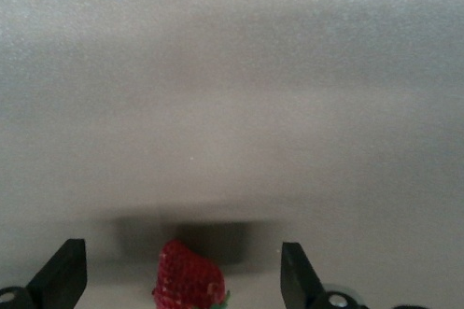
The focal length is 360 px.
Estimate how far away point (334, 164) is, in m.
0.155
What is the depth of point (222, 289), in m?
0.151
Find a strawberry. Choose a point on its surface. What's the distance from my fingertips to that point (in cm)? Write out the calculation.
Where the fingertips would meet: pixel (183, 265), depth: about 16.4 cm
Strawberry: pixel (189, 296), depth: about 14.5 cm
Ahead = object depth - fingertip depth = 14.5 - 16.4 = -1.9 cm
Right of the fingertips: about 0.4 cm
Down from the fingertips: about 0.5 cm
Distance = sqrt(ahead^2 + right^2 + down^2) = sqrt((-1.9)^2 + 0.4^2 + 0.5^2) = 2.0 cm
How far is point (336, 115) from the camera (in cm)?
15.0
